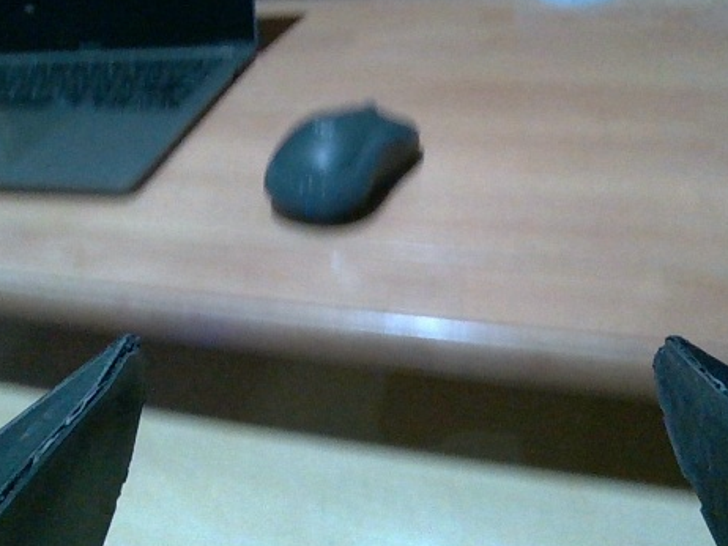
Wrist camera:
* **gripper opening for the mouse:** 7.5 cm
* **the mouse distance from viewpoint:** 29.3 cm
